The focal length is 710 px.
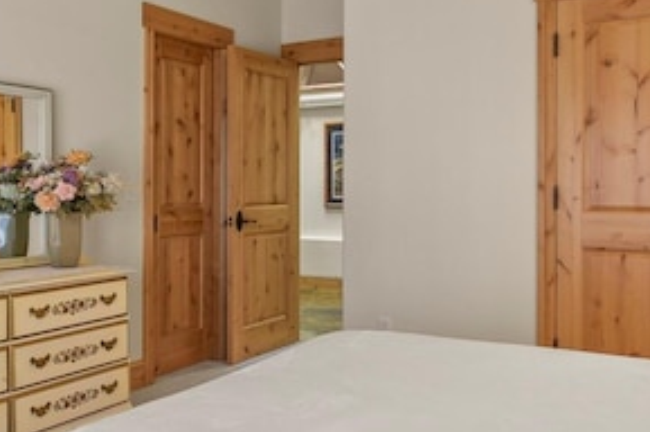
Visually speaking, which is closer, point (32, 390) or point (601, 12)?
point (32, 390)

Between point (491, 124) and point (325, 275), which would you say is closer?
point (491, 124)

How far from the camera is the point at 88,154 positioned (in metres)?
3.66

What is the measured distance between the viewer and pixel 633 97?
344cm

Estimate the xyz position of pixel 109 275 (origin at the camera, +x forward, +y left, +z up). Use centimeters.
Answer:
(329, 100, -27)

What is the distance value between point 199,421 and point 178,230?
3177mm

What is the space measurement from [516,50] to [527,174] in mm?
651

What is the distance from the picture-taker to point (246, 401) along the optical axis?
5.34ft

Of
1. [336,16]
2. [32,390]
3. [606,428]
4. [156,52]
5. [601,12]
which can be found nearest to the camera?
[606,428]

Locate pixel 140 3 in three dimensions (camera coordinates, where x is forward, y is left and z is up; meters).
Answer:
(4.11, 1.08, 1.25)

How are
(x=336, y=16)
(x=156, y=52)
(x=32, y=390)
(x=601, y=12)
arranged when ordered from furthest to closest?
(x=336, y=16) > (x=156, y=52) > (x=601, y=12) > (x=32, y=390)

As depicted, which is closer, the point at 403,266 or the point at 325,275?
the point at 403,266

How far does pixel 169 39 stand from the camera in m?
4.45

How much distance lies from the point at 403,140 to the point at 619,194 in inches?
46.1

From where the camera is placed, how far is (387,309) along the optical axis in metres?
4.09

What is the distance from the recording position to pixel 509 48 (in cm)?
372

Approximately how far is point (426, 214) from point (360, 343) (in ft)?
6.01

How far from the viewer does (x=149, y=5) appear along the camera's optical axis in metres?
4.16

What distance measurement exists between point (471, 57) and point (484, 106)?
0.92ft

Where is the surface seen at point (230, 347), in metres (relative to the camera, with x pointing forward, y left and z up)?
(4.74, 0.62, -0.86)

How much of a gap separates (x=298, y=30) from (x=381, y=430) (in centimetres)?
425

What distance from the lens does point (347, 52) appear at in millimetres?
4193

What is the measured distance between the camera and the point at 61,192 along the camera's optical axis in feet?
10.7
